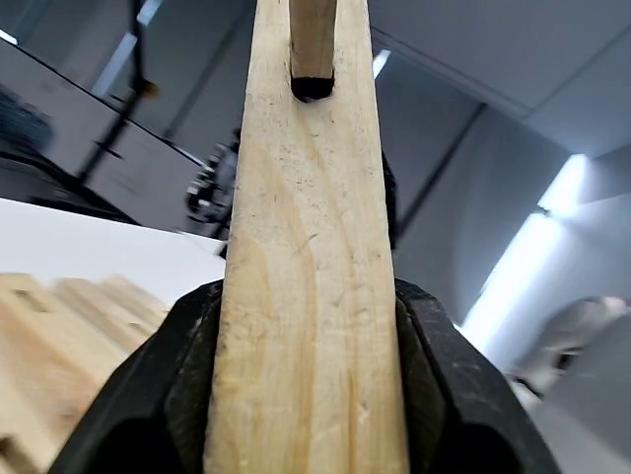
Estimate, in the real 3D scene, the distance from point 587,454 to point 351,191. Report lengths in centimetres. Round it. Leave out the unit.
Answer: 20
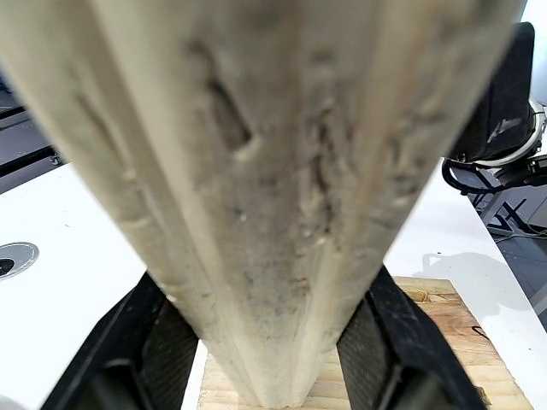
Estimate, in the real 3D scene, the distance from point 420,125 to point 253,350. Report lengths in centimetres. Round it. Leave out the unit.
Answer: 6
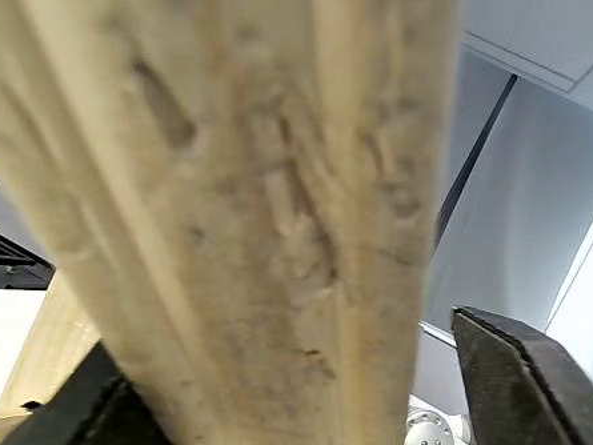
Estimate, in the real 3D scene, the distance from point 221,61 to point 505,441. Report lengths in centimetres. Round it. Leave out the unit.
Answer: 7
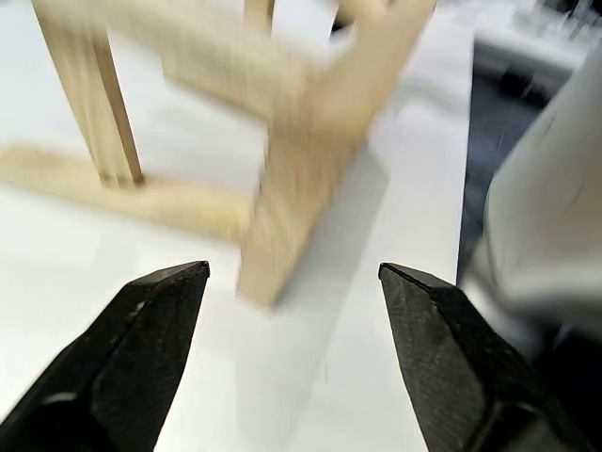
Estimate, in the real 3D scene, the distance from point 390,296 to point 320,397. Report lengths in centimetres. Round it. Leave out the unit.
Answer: 9
